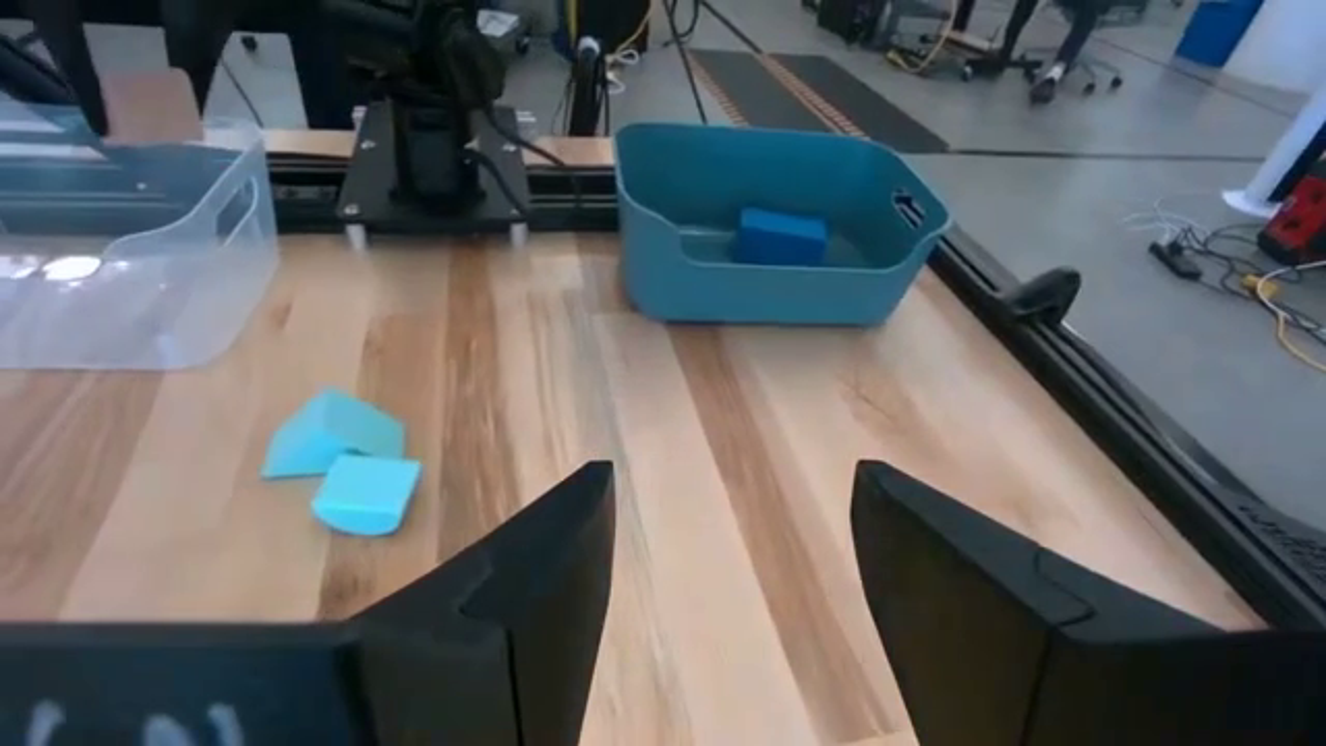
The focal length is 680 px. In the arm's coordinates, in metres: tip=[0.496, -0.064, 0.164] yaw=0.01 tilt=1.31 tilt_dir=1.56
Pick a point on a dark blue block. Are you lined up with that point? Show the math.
Dark blue block: at (782, 235)
Where the gripper would land if lowered vertically: below the image
Offset right in the image ≈ 0.077 m
Offset up in the image ≈ 0.372 m
Image right, in the arm's axes = (cos(yaw), sin(yaw)) = (cos(0.01), sin(0.01)) = (1.000, 0.010)
Image up, in the arm's axes = (-sin(yaw), cos(yaw)) = (-0.010, 1.000)
Move = offset right × image right + offset up × image up = 0.077 × (1.000, 0.010) + 0.372 × (-0.010, 1.000) = (0.073, 0.373) m
New position = tip + move = (0.496, -0.064) + (0.073, 0.373) = (0.569, 0.309) m
Distance to move = √(0.073² + 0.373²) = 0.380 m
Lined up (within 0.02 m)? 0.380 ≥ 0.02, so no
